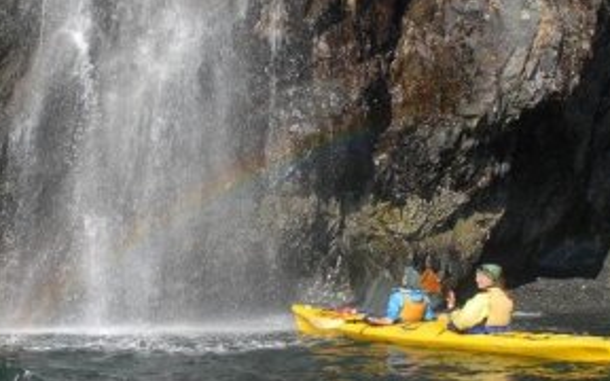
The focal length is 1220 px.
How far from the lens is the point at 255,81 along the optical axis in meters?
20.3

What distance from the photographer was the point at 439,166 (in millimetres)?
21206

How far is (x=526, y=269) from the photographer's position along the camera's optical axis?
961 inches

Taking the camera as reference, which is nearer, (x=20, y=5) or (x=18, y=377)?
(x=18, y=377)

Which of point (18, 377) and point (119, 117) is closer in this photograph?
point (18, 377)

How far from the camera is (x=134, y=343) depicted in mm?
15602

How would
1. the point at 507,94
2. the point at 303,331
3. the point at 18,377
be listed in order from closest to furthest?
the point at 18,377
the point at 303,331
the point at 507,94

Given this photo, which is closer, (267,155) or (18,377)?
(18,377)

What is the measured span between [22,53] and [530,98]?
8513 mm

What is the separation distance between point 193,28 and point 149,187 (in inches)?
110

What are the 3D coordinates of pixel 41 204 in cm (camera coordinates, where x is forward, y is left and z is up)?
(1916, 420, -22)

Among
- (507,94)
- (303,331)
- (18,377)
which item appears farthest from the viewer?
(507,94)

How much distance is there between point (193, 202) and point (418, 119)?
420 centimetres

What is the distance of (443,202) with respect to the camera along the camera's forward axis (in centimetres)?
2149

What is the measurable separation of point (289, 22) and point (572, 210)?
7.55 metres

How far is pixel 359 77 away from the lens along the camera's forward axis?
20836mm

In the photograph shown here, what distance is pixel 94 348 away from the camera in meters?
15.2

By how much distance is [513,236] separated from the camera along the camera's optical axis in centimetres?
2360

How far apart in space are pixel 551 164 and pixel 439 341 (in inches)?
326

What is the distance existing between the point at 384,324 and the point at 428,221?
4971 millimetres

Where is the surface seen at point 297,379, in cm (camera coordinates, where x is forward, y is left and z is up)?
(1286, 8, -199)

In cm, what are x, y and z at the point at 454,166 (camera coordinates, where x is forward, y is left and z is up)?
(2129, -256, 42)

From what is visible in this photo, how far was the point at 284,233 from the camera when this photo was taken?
2042 centimetres
